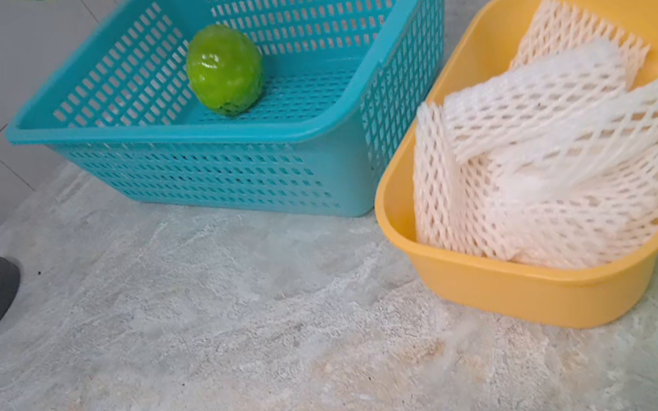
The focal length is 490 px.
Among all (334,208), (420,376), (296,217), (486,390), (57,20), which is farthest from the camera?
(57,20)

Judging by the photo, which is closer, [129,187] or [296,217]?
[296,217]

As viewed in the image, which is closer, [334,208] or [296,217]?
[334,208]

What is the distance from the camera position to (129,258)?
497mm

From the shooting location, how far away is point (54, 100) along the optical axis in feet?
1.72

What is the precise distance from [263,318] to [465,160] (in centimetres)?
18.2

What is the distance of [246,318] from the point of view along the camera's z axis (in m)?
0.38

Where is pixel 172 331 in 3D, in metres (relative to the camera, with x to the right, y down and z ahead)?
(-0.123, 0.096, 0.408)

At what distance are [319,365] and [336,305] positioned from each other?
4.4 cm

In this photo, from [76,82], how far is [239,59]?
15.0 cm

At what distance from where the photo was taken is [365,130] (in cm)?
34.8

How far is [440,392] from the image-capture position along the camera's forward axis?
0.27 meters

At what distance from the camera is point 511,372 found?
260 mm

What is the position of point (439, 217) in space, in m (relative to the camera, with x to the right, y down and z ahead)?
(0.067, 0.008, 0.296)

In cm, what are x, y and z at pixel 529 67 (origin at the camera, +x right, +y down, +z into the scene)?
(11.9, -7.4, 29.6)

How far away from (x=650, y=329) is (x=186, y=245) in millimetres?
381

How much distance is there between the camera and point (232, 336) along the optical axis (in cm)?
37.5

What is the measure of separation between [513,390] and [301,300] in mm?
172

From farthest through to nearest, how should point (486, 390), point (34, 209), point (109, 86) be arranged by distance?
point (34, 209) → point (109, 86) → point (486, 390)

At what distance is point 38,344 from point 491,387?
40.6cm

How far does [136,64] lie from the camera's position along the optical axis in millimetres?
583

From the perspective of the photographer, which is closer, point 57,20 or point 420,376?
point 420,376

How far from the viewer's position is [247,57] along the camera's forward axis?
54.5 centimetres
